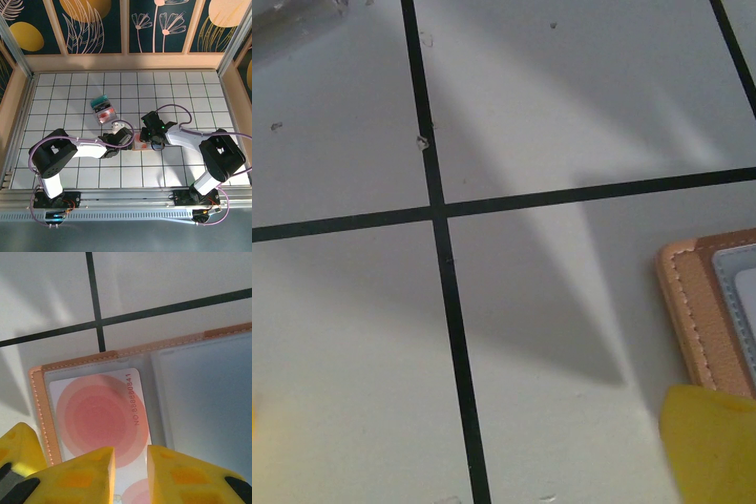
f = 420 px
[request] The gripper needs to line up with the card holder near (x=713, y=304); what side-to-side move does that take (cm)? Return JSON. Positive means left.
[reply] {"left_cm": -6.5}
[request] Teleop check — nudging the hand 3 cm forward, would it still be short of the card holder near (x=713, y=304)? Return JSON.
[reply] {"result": false}
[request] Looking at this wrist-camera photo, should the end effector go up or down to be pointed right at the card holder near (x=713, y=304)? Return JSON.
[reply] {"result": "up"}
